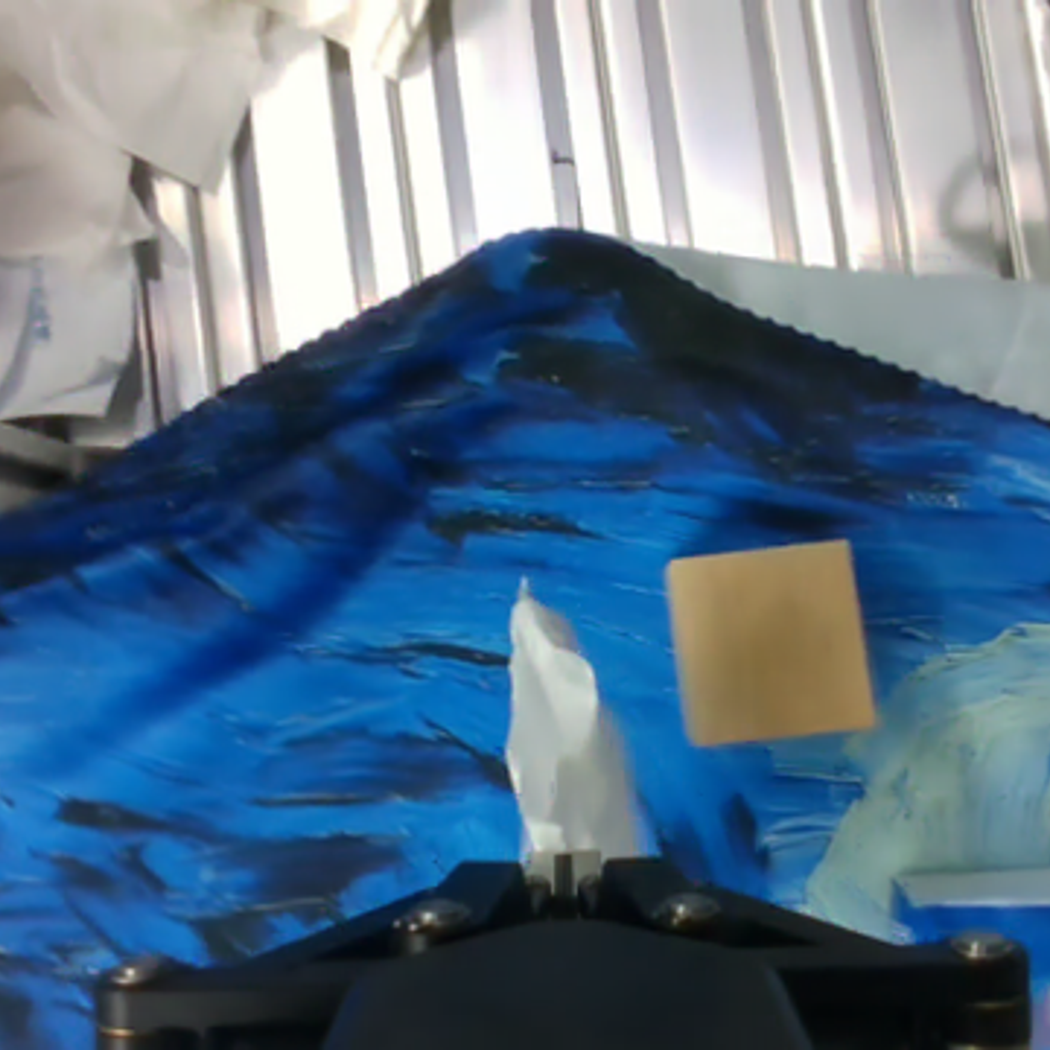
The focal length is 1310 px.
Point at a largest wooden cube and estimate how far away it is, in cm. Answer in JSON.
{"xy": [771, 643], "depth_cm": 41.3}
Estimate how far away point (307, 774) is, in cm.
46.5
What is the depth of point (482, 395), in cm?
47.5
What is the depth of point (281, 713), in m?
0.47
